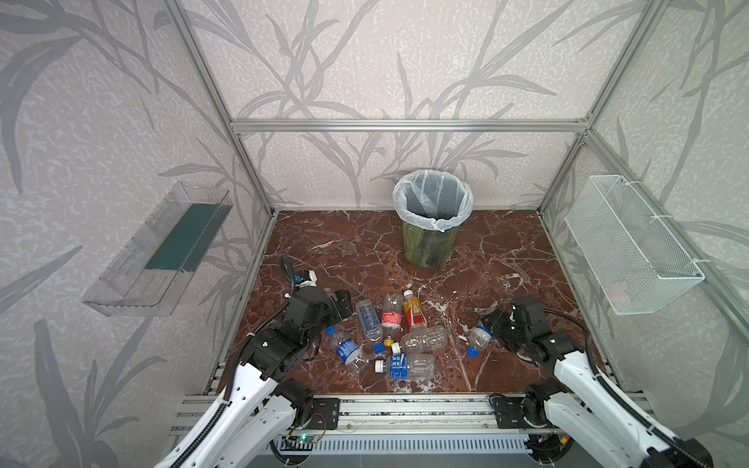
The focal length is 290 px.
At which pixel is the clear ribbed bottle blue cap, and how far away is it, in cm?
(370, 319), 86.5 cm
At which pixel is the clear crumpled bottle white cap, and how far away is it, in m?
(435, 337), 0.831 m
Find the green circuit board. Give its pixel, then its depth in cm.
(305, 437), 71.9 cm
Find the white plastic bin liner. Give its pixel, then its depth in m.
(438, 200), 1.039 m
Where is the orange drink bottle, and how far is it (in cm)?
(416, 316), 86.6 cm
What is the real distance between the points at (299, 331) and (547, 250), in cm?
96.3
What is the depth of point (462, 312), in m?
0.941
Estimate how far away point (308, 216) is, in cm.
122.5
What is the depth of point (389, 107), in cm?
94.9
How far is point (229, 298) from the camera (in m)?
0.995
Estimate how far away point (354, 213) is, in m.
1.238
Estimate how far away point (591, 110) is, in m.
0.940
